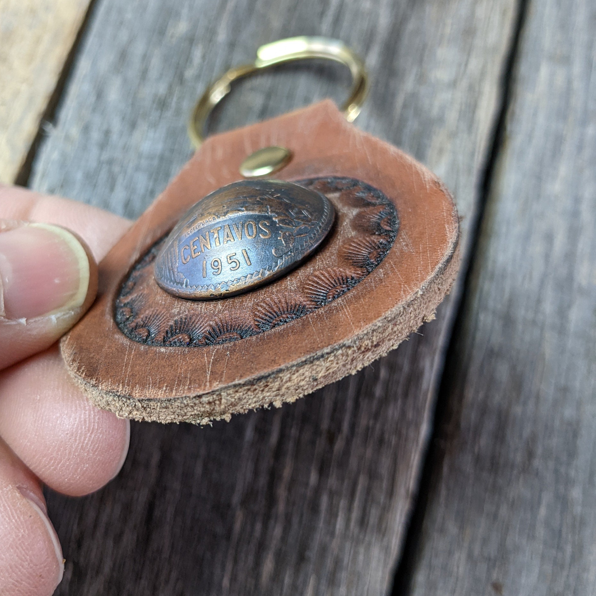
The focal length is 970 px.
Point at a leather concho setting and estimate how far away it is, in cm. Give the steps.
Location: (287, 308)
Endpoints: (80, 386), (442, 185)
Span in the image = √((442 − 80)² + (386 − 185)²) = 414 px
Real span ≈ 5.7 cm
Depth = focal length × real span ÷ span in the image = 970 × 5.7 ÷ 414 = 13.4 cm
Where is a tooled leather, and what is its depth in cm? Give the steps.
Location: (302, 331)
Endpoints: (73, 371), (437, 179)
Span in the image = √((437 − 73)² + (371 − 179)²) = 412 px
Real span ≈ 5.8 cm
Depth = focal length × real span ÷ span in the image = 970 × 5.8 ÷ 412 = 13.7 cm
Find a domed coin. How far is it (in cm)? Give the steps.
Location: (243, 238)
Endpoints: (155, 276), (329, 202)
Span in the image = √((329 − 155)² + (276 − 202)²) = 189 px
Real span ≈ 2.7 cm
Depth = focal length × real span ÷ span in the image = 970 × 2.7 ÷ 189 = 13.9 cm
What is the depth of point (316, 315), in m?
0.128
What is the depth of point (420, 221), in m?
0.137
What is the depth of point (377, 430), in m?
0.177
